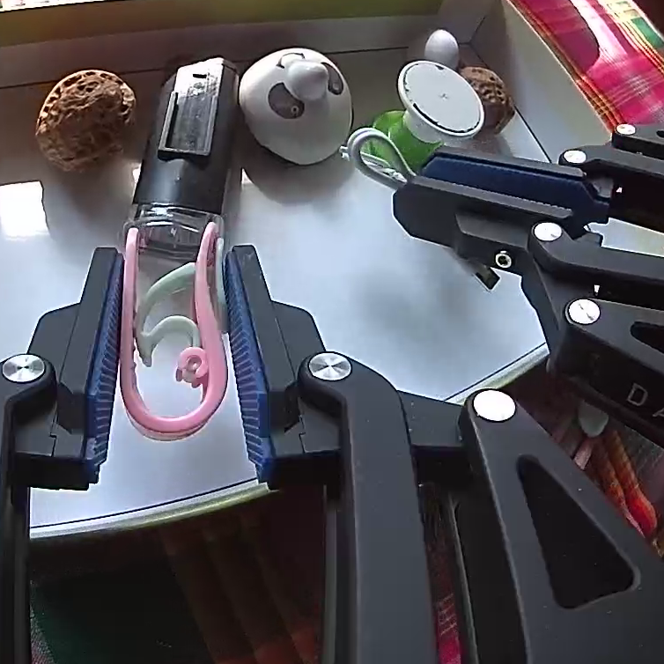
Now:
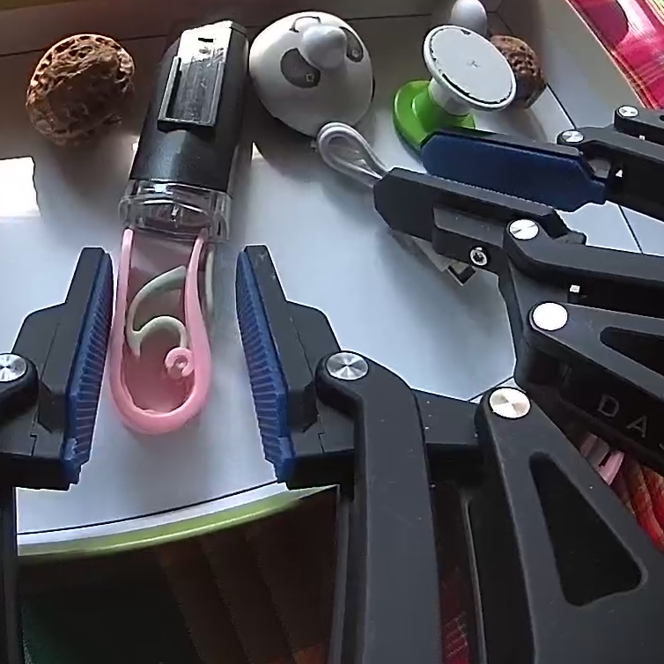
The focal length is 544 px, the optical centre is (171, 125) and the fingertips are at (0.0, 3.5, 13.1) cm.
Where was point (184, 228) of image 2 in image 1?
[183, 248]
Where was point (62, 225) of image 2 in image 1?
[71, 245]
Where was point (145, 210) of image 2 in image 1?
[147, 232]
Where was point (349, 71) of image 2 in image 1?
[330, 103]
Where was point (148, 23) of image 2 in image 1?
[145, 57]
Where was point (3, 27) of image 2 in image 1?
[11, 61]
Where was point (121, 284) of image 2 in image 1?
[129, 291]
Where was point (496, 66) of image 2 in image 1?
[465, 98]
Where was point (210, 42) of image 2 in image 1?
[204, 78]
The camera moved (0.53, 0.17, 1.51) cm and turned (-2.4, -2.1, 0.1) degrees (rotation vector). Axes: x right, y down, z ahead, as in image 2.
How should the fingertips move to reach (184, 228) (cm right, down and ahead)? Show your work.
Match in image 1: (183, 248)
Lens distortion: small
Without the rotation = (183, 248) rotated by (2.4, 2.1, -0.1) degrees = (203, 224)
Disparity in x = 203 − 184 = 19 px
Pixels from centre = 203 − 171 = 32 px
Depth = (focal length × move right − pixels from centre × move ahead) / disparity = (544 × 0.53 − 32 × 1.51) / 19 = (288.32 − 48.32) / 19 = 240 / 19 = 12.6 cm
Right of the camera = (x − centre x) × depth / focal length = (184 − 171) × 12.6 / 544 = 0.3 cm
Down from the camera = (y − centre y) × depth / focal length = (228 − 125) × 12.6 / 544 = 2.4 cm
Offset = (right, down, depth) − fingertips = (0.3, 2.4, 12.6) − (0.0, 3.5, 13.1) = (0.3, -1.1, -0.5) cm
Between the fingers? maybe
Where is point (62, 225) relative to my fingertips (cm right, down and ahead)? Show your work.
Match in image 1: (71, 245)
Lens distortion: small
Without the rotation = (71, 245) rotated by (2.4, 2.1, -0.1) degrees = (92, 221)
Disparity in x = 92 − 62 = 30 px
Pixels from centre = 92 − 171 = -79 px
Depth = (focal length × move right − pixels from centre × move ahead) / disparity = (544 × 0.53 − (-79) × 1.51) / 30 = (288.32 − (-119.29)) / 30 = 407.61 / 30 = 13.6 cm
Right of the camera = (x − centre x) × depth / focal length = (62 − 171) × 13.6 / 544 = -2.7 cm
Down from the camera = (y − centre y) × depth / focal length = (225 − 125) × 13.6 / 544 = 2.5 cm
Offset = (right, down, depth) − fingertips = (-2.7, 2.5, 13.6) − (0.0, 3.5, 13.1) = (-2.7, -1.0, 0.5) cm
Between the fingers? maybe
